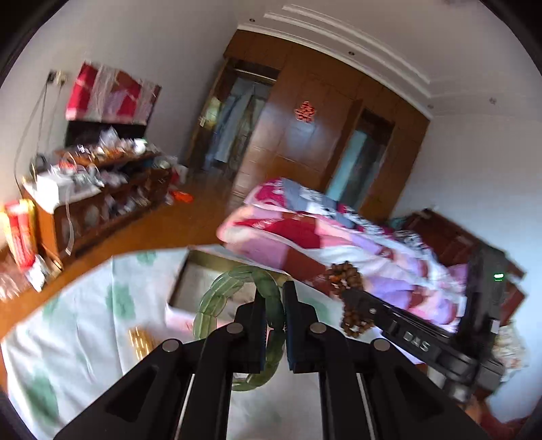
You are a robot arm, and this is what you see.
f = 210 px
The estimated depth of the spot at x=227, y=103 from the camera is 340 centimetres.
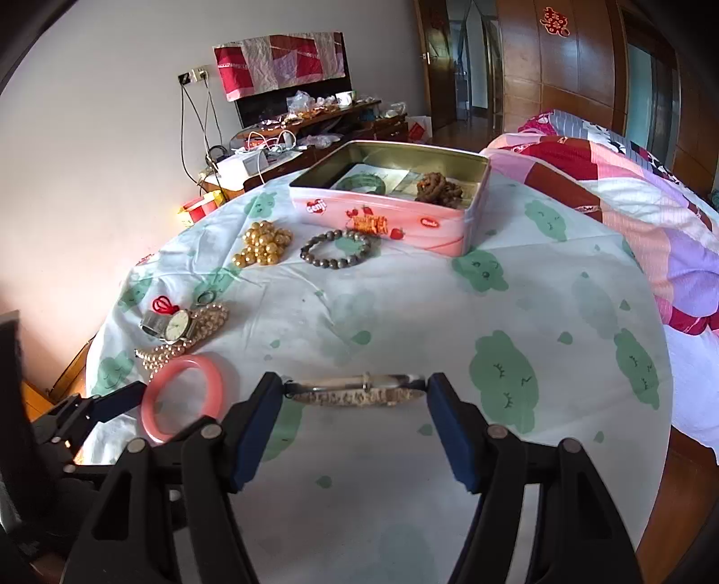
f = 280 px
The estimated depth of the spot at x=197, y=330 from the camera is 20 centimetres.
